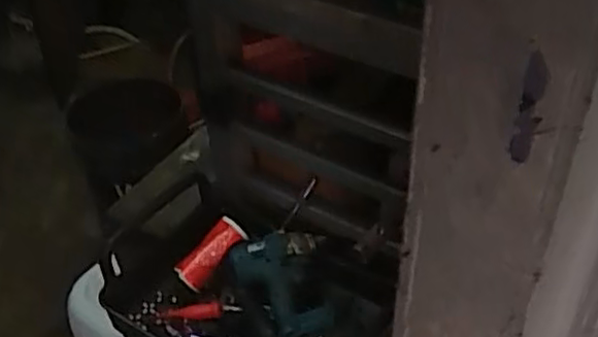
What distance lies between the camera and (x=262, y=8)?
904 mm

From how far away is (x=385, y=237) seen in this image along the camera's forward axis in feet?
3.37

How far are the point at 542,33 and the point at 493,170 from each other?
60 millimetres

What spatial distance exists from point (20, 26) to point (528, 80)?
2614mm

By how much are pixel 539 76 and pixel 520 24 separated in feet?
0.06

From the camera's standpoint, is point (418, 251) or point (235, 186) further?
point (235, 186)

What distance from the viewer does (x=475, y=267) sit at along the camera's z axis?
11.93 inches

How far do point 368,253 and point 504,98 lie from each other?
0.81 meters

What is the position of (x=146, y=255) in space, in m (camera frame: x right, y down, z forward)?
(-0.260, 0.148, 1.199)

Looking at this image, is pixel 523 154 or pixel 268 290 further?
pixel 268 290

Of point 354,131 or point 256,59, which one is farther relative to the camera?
point 256,59

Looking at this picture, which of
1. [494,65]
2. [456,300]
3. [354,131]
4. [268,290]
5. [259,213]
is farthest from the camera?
[259,213]

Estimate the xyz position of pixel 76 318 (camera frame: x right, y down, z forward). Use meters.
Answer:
(-0.412, 0.279, 1.304)

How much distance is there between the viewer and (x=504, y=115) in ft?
0.82

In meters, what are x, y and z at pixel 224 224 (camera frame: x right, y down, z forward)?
(-0.114, 0.085, 1.067)

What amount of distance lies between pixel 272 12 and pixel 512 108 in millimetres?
678

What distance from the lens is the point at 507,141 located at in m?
0.25

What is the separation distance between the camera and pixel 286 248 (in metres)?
1.03

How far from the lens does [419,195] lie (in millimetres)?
298

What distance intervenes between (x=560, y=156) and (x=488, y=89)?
0.112 ft

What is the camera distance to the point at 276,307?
41.25 inches

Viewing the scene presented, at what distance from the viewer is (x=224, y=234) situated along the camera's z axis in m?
1.06

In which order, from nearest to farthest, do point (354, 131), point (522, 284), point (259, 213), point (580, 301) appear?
point (522, 284) < point (580, 301) < point (354, 131) < point (259, 213)
